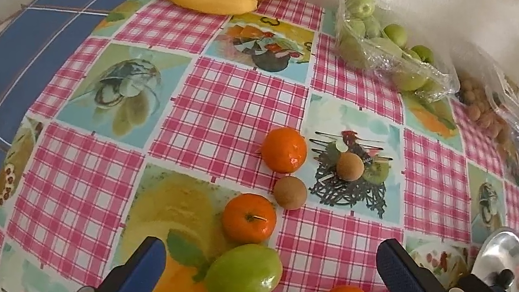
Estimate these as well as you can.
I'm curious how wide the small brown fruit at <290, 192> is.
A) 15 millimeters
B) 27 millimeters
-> B
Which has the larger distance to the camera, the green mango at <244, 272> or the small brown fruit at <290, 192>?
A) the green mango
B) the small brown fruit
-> B
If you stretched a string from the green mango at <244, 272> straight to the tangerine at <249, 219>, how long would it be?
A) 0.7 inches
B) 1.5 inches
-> B
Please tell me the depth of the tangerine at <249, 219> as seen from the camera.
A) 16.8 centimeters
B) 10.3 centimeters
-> A
